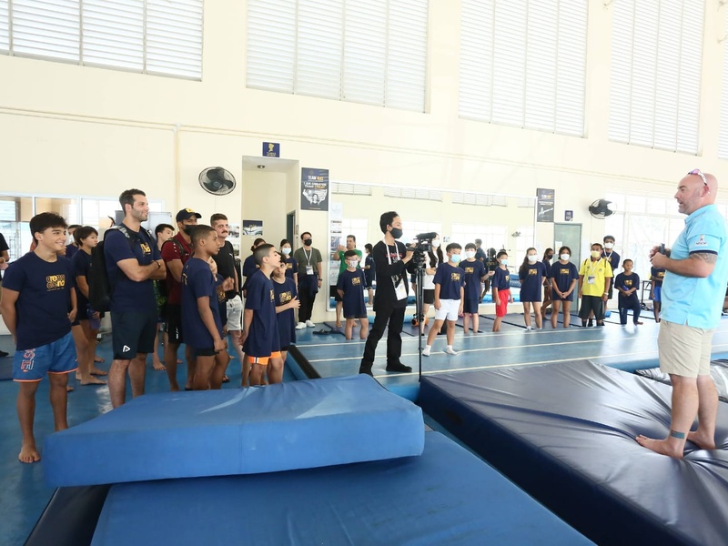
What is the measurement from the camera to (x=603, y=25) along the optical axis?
400 inches

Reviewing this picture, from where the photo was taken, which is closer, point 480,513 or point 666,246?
point 480,513

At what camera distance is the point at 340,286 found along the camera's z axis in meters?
6.84

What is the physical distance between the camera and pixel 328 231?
8.40 metres

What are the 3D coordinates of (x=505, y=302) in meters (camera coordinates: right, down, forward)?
(2.52, 0.53, 7.76)

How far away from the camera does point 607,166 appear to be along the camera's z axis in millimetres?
10437

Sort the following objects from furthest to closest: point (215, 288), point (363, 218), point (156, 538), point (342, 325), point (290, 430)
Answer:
point (363, 218) → point (342, 325) → point (215, 288) → point (290, 430) → point (156, 538)

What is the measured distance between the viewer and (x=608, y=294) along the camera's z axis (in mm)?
8720

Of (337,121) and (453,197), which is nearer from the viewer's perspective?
(337,121)

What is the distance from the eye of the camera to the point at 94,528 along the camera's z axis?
1968 mm

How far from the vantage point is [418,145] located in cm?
878

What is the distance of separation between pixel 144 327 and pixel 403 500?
226cm

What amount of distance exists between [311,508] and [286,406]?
0.64 metres

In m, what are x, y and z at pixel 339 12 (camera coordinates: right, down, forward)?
(-0.45, -4.95, 8.33)

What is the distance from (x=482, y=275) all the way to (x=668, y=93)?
8.25 metres

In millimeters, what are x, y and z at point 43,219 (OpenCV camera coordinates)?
(-2009, -334, 2783)

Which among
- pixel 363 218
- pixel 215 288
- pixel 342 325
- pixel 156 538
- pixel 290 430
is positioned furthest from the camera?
pixel 363 218

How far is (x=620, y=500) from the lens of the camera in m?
1.88

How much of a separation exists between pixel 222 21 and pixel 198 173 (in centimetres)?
261

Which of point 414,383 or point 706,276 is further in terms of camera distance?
point 414,383

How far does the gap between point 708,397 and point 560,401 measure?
0.86m

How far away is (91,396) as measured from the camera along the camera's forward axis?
13.5 ft

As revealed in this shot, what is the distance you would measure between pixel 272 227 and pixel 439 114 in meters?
4.74
